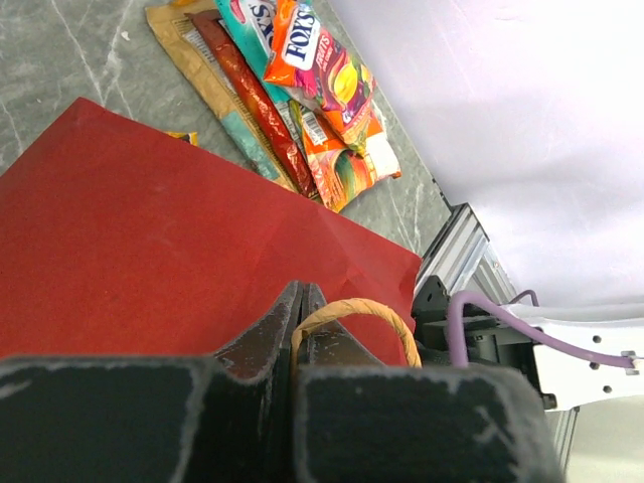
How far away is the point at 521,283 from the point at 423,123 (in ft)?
1.261

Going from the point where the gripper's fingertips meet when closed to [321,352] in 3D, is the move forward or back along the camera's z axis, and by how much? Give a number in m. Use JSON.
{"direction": "back", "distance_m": 0.065}

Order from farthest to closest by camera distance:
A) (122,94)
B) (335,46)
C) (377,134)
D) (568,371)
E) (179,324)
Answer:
(377,134)
(335,46)
(122,94)
(568,371)
(179,324)

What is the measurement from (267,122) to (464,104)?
1.231ft

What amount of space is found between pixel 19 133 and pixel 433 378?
16.15 inches

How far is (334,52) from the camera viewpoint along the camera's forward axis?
1.411 feet

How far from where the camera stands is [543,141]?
2.001ft

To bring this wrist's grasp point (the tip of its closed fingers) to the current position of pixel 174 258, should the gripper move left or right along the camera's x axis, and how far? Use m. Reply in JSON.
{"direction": "left", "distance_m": 0.086}

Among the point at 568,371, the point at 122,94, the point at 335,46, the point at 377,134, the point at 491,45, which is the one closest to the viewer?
the point at 568,371

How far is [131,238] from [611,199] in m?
0.682

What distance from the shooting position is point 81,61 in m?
0.369

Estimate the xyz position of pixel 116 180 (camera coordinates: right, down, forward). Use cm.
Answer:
(-13.6, -4.2, 26.0)

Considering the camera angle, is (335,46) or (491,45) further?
(491,45)

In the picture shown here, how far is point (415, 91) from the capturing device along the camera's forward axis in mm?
676

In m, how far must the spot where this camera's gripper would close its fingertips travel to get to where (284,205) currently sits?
0.111

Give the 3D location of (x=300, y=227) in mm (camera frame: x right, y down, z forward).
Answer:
(-12, -10, 239)

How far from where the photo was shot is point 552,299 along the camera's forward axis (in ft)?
2.559

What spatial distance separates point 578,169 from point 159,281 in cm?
64.1

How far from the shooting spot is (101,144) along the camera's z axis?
0.276 meters

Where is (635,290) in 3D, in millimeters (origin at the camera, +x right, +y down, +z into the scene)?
(546, 80, 676)

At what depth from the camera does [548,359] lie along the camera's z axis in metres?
0.276

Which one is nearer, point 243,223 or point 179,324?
point 179,324

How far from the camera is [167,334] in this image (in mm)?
203

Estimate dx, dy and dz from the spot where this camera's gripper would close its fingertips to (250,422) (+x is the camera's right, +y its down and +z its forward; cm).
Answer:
(-1.0, 0.4, -9.9)

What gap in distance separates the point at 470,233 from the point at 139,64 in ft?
1.970

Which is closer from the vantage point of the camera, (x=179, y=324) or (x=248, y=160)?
(x=179, y=324)

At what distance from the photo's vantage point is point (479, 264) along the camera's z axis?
0.750 metres
